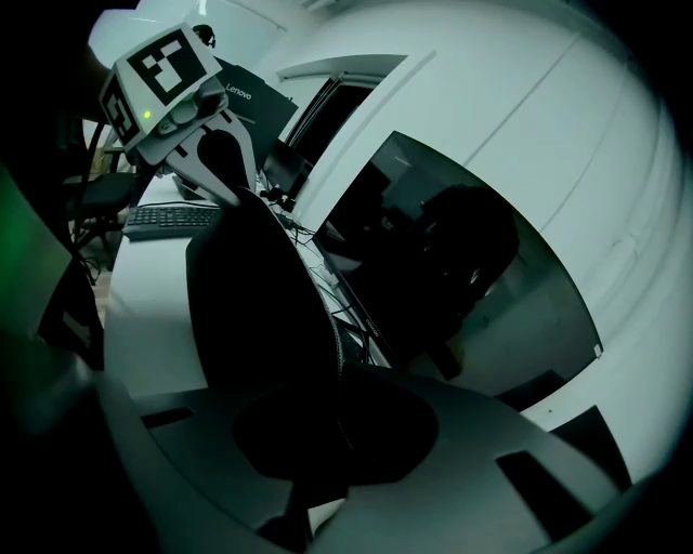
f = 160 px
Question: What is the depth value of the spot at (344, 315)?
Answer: 484 millimeters

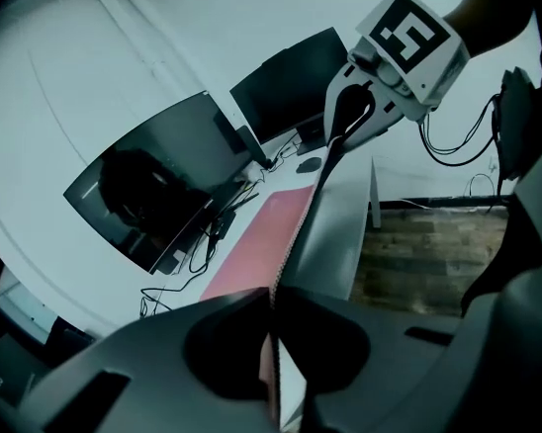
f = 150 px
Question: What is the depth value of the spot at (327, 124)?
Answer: 171 millimeters

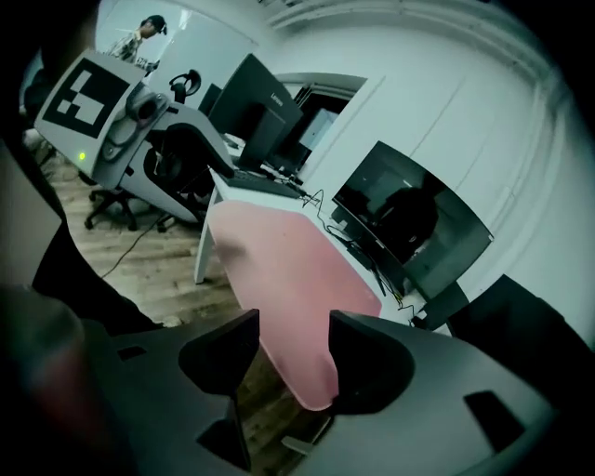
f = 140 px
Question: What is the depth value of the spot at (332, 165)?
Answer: 877 millimeters

